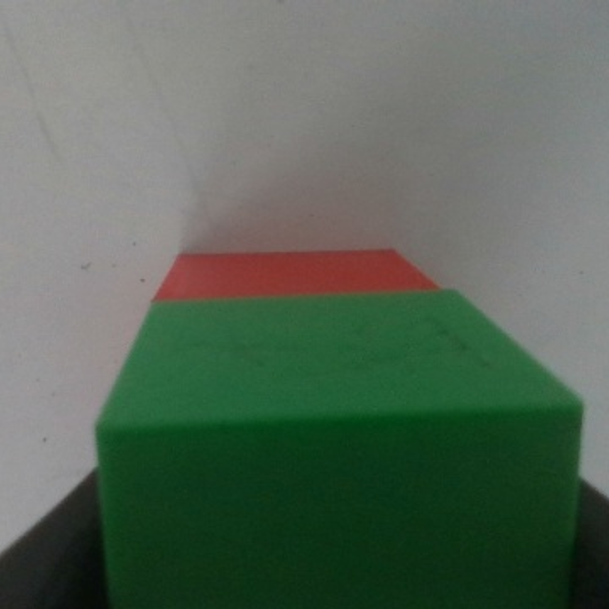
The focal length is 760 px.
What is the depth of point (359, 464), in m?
0.085
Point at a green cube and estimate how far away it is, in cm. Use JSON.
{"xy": [340, 442], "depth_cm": 8.4}
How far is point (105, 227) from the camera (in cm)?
17.0
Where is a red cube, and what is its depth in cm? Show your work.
Pixel: (290, 274)
Endpoints: (165, 278), (417, 270)
Apparent size = √((417 − 165)² + (278 − 270)²) = 252 px
True size ≈ 5.3 cm
Depth = focal length × true size ÷ apparent size = 760 × 5.3 ÷ 252 = 16.0 cm
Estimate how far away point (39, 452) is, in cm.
18.1
